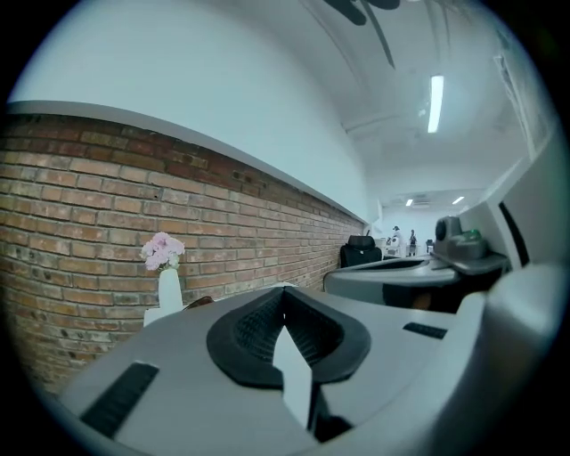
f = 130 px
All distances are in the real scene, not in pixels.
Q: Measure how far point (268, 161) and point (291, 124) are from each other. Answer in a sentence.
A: Point (291, 124) lies at a distance from point (268, 161) of about 0.40 m.
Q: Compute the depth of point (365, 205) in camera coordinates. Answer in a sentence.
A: Point (365, 205) lies at roughly 2.45 m from the camera.
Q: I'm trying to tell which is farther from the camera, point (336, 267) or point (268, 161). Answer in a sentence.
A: Of point (336, 267) and point (268, 161), the more distant from the viewpoint is point (336, 267).
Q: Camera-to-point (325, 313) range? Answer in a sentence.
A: Seen from the camera, point (325, 313) lies at a depth of 0.07 m.
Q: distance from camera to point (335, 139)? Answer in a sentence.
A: Along the camera's viewing axis, point (335, 139) is 1.37 m out.
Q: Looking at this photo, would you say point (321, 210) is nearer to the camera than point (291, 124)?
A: no
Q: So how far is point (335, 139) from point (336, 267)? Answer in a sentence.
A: As the crow flies, point (335, 139) to point (336, 267) is 1.57 m.
